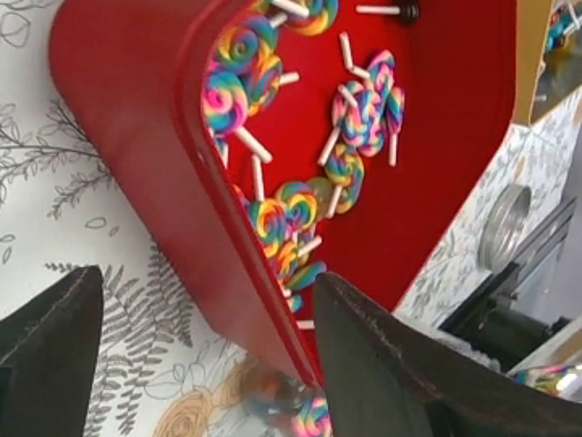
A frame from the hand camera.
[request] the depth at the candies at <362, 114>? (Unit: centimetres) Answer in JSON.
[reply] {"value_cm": 30.3}
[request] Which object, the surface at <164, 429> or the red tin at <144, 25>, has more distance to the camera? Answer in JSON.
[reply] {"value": "surface at <164, 429>"}
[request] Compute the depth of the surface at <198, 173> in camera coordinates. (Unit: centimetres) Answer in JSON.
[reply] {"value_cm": 16.6}
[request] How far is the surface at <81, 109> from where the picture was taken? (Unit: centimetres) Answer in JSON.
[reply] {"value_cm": 18.1}
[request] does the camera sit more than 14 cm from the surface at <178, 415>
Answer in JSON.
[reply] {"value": true}
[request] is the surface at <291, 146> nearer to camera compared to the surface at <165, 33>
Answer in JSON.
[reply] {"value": false}
